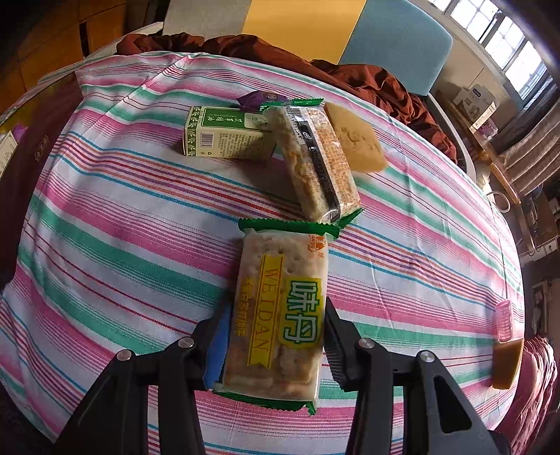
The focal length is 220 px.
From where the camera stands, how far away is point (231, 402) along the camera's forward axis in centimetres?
9.7

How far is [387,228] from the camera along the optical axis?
0.176 metres

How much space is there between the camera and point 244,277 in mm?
109

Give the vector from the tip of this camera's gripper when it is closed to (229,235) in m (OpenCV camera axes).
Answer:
(-0.031, -0.042, 0.007)

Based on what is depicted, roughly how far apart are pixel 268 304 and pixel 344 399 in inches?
3.57

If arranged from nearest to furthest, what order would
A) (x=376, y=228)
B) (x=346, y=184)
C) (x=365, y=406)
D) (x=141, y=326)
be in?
1. (x=365, y=406)
2. (x=141, y=326)
3. (x=346, y=184)
4. (x=376, y=228)

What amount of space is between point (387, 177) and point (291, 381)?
0.702 feet

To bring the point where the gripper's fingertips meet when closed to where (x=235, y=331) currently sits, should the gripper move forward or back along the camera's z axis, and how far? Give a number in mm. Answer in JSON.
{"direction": "back", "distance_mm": 32}

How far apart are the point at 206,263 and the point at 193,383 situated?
3.02 inches

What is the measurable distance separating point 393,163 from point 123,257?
0.925ft

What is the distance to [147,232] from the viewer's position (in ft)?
0.401

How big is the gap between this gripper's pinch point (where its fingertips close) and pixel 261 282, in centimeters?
3.1

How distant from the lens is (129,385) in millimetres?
48

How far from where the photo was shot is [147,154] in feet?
0.469

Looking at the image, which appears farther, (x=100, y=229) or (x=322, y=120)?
(x=322, y=120)

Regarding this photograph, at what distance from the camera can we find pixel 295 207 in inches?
6.19

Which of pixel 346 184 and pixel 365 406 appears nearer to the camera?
pixel 365 406

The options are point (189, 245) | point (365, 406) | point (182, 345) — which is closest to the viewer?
point (365, 406)

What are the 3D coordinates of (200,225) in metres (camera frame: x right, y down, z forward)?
(-0.049, -0.012, 0.134)

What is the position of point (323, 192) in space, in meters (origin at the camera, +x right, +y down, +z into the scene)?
(0.033, -0.035, 0.140)

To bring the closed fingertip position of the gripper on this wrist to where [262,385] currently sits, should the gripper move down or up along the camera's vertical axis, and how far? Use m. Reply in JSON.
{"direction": "down", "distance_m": 0.031}

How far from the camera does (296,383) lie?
0.279ft

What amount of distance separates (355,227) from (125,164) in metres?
0.196

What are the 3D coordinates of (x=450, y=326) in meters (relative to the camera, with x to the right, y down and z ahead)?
(0.182, 0.085, 0.156)

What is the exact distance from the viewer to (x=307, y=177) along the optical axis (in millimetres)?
136

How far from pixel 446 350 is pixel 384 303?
0.344 feet

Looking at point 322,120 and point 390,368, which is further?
point 322,120
